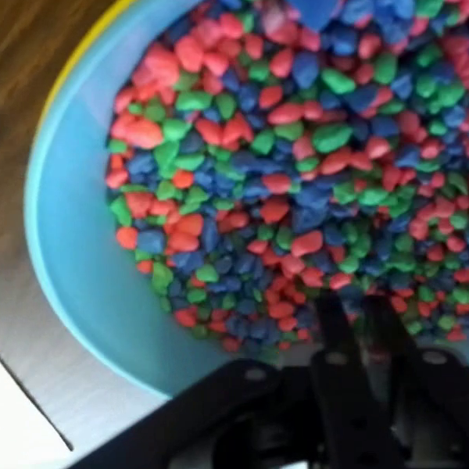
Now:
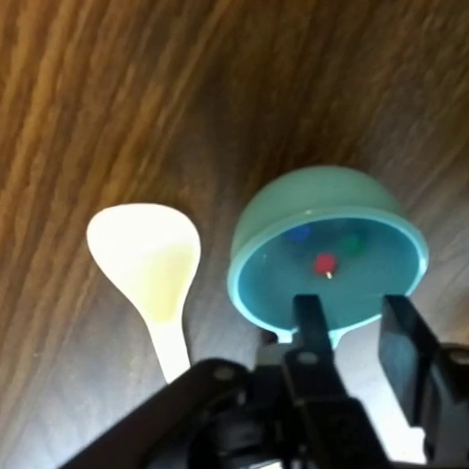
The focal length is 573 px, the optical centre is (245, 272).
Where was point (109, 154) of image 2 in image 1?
out of view
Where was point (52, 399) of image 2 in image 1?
out of view
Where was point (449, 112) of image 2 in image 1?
out of view
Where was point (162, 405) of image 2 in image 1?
on the gripper
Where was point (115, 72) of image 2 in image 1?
out of view
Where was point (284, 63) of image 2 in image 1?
out of view
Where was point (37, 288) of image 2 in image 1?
out of view
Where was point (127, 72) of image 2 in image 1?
out of view
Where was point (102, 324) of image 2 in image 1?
out of view
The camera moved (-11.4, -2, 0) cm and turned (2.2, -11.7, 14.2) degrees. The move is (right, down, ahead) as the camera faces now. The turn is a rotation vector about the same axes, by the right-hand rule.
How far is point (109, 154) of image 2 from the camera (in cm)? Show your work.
In image 1: out of view, so can't triangulate
Depth by eye ≈ 18.1 cm
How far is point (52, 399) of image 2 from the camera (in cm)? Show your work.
In image 1: out of view, so can't triangulate
Depth by eye ≈ 26.5 cm
